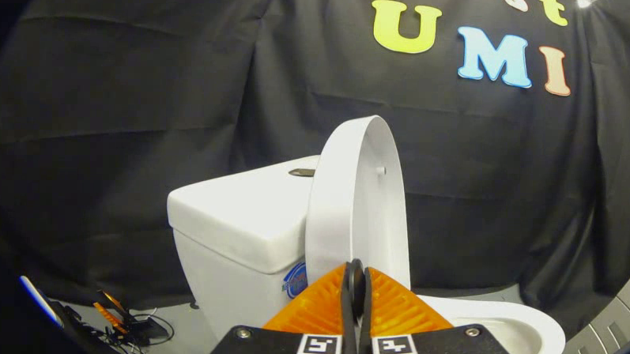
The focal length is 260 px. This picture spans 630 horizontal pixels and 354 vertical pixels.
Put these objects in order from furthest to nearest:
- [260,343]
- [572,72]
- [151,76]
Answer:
[572,72] → [151,76] → [260,343]

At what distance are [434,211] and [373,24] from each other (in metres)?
1.014

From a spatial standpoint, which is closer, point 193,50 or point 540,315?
point 540,315

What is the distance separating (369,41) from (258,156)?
755mm

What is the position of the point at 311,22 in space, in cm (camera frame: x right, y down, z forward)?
(-4.9, -78.9, 97.3)

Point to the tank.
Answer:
(237, 220)

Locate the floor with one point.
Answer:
(181, 339)

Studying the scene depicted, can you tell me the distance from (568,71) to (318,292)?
1.557m

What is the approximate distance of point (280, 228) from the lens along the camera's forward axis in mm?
174

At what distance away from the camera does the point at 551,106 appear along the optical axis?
2.602ft

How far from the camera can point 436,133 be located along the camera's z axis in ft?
3.149

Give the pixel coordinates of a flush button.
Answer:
(302, 172)

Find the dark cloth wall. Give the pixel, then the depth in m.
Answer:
(149, 85), 0.639 m

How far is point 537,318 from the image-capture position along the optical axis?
0.944 ft

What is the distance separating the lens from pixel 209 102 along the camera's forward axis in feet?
2.846

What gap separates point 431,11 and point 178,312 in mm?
1922

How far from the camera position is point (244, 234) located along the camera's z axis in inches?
6.79

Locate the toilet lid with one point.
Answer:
(356, 195)

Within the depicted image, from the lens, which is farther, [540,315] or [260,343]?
[540,315]

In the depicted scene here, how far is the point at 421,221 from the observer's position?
3.287 feet

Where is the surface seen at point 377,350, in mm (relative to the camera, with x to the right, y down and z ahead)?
(17, 68, 67)

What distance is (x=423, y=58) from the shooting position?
0.955 meters
